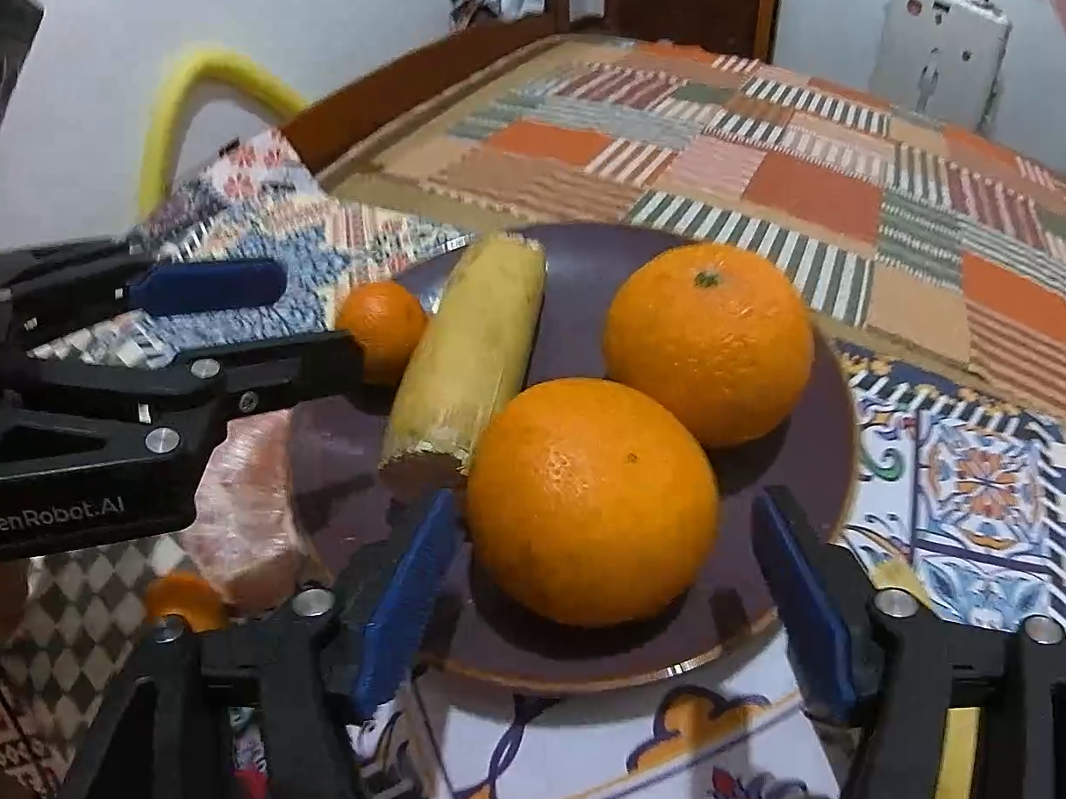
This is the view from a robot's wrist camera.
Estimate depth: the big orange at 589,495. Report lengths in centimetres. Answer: 11.1
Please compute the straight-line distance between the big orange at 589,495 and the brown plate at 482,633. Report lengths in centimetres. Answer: 5.5
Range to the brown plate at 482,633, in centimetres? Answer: 12.8
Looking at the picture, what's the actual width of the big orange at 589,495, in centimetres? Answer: 5.9
